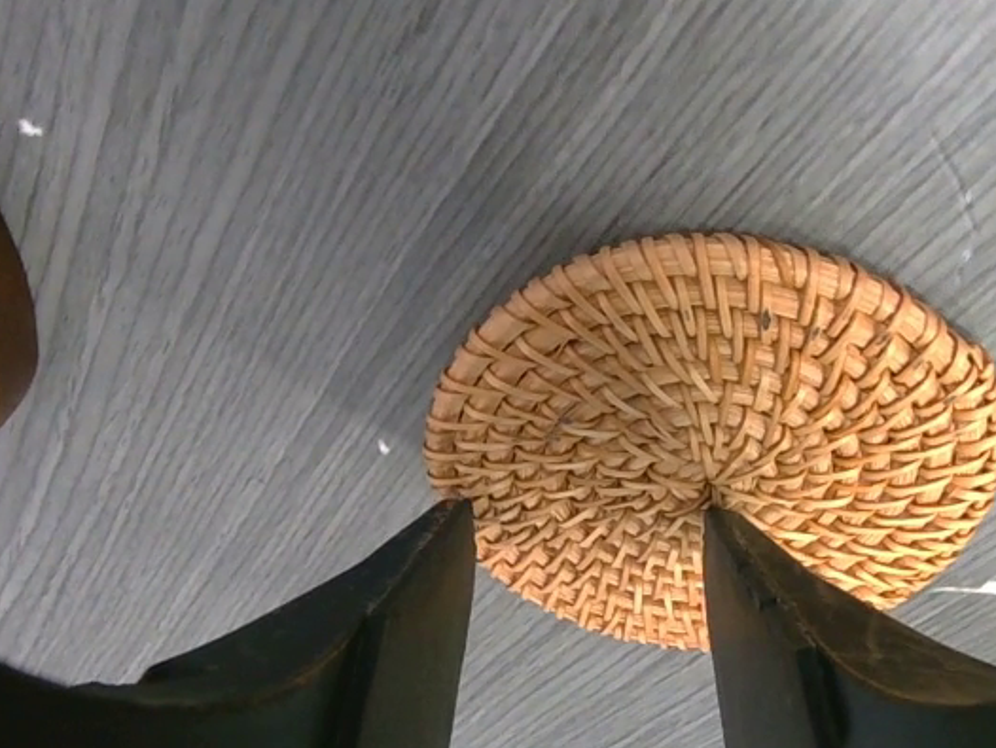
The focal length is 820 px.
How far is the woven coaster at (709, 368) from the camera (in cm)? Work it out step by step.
Physical span ≈ 9.4 cm
Edges: (444, 495), (995, 371)
Apparent span = √((995 − 444)² + (495 − 371)²) = 565 px
Depth = focal length × physical span / apparent span = 820 × 9.4 / 565 = 13.6 cm
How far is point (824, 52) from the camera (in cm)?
10.3
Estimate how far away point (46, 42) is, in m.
0.110
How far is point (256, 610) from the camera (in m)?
0.191
